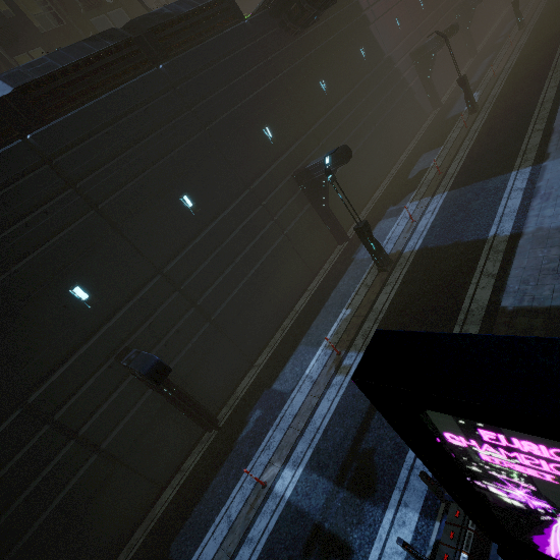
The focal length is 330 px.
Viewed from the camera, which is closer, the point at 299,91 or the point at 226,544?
the point at 226,544

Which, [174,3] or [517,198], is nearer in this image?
[517,198]

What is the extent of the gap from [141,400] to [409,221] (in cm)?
1447

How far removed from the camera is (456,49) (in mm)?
32237

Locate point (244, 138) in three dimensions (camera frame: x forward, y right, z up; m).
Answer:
(16.23, -1.70, 6.91)

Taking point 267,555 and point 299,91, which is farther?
point 299,91

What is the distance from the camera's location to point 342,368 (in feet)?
37.7

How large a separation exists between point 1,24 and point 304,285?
72.2 ft

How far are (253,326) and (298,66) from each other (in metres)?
14.7

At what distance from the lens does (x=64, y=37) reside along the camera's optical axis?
2198 centimetres

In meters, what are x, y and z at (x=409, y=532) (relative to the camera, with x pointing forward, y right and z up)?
(6.61, 2.73, -5.29)

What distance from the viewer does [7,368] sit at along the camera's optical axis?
405 inches

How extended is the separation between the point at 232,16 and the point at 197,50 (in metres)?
3.95

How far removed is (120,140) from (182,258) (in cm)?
489

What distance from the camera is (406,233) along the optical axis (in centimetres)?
1557

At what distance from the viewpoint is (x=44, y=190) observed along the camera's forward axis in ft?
36.3

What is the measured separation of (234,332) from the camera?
49.3 ft

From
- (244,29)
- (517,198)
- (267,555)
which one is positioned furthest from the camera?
(244,29)

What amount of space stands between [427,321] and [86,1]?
89.7ft

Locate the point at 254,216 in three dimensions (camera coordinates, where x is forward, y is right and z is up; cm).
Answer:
(1593, -123, 307)

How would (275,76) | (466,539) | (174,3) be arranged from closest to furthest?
(466,539)
(174,3)
(275,76)

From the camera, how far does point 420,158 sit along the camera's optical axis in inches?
857

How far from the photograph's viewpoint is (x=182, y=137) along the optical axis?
46.2 ft
